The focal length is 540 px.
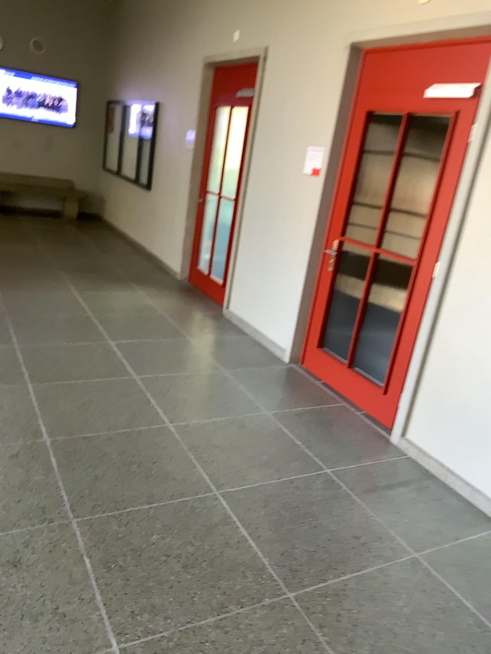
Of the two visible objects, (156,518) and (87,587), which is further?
(156,518)

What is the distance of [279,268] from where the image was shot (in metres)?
4.67

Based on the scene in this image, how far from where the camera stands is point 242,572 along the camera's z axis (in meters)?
2.17

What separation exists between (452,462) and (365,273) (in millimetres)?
1368

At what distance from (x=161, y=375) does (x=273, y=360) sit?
1041 mm

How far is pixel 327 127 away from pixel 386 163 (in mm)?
536

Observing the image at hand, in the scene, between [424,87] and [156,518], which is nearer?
[156,518]

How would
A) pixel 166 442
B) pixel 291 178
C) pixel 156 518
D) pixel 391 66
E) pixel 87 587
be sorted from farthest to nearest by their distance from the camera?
pixel 291 178 > pixel 391 66 > pixel 166 442 > pixel 156 518 > pixel 87 587

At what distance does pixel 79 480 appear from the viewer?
2.55m

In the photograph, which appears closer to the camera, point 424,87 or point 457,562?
point 457,562

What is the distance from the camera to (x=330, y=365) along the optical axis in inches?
164

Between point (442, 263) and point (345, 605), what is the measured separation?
1919 millimetres

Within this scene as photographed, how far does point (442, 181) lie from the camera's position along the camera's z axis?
3172 millimetres

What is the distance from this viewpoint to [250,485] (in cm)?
273

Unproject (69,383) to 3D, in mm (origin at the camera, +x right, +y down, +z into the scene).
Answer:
(-1116, 404, 3457)

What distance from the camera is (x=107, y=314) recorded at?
4777 millimetres

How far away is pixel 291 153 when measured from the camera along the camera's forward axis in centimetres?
449

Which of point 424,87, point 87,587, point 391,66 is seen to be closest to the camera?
point 87,587

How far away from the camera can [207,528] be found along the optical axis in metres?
2.38

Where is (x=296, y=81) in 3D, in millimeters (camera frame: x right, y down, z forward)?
(421, -1928, 4398)

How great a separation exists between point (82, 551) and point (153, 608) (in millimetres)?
384

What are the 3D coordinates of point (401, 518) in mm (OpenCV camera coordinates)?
(767, 973, 2658)

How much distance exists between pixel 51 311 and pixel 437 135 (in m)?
3.29
